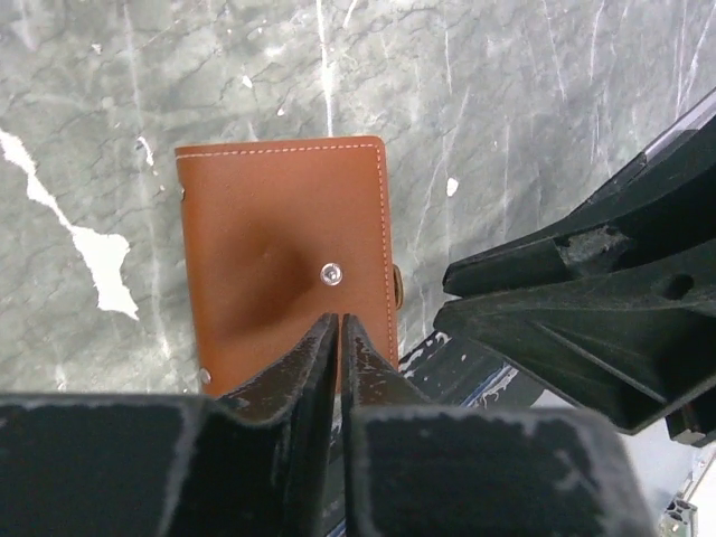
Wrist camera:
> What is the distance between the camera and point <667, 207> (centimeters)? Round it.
14
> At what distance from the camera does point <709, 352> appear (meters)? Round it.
0.13
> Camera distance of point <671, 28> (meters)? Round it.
0.36
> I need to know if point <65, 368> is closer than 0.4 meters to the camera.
Yes
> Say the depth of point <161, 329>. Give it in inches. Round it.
7
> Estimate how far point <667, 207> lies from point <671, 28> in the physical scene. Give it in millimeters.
318
